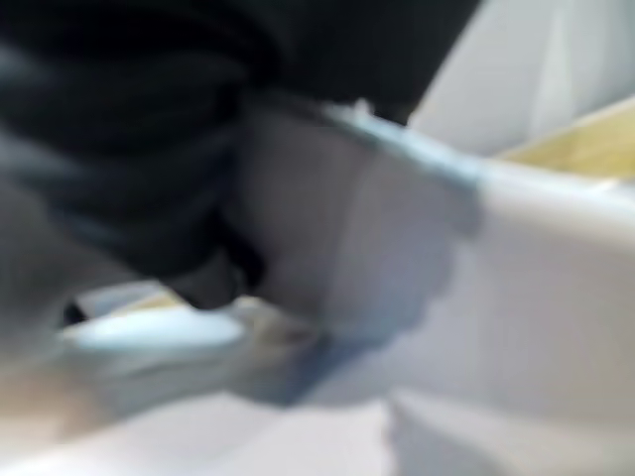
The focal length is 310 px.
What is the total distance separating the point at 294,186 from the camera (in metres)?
0.078

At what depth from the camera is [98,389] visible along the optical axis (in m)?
0.087

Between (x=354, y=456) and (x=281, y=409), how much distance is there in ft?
0.070

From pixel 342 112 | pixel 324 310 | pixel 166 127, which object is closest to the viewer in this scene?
pixel 166 127

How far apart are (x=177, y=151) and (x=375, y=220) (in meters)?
0.048

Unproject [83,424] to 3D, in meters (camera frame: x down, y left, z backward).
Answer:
(0.043, 0.055, -0.078)

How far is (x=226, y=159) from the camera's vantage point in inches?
2.62

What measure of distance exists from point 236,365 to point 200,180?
2.32 inches

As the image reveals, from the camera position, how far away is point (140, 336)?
10.2cm

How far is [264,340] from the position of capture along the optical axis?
0.103m

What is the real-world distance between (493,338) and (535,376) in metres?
0.014

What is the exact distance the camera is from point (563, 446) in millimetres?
74

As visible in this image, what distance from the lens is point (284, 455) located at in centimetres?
7.3

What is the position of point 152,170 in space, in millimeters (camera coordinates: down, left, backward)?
(-15, 27, -56)

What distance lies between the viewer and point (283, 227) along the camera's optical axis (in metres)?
0.085

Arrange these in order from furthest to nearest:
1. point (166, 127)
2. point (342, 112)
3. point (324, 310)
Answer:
point (324, 310) > point (342, 112) > point (166, 127)

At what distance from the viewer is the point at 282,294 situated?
9.8 cm

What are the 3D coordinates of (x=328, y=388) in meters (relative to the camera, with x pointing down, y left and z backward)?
(0.038, -0.007, -0.088)

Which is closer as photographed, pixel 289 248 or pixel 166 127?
pixel 166 127

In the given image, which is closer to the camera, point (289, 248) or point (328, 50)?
point (328, 50)

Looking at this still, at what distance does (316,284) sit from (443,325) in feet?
0.117

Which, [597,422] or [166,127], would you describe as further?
[597,422]

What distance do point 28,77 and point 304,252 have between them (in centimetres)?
6.4
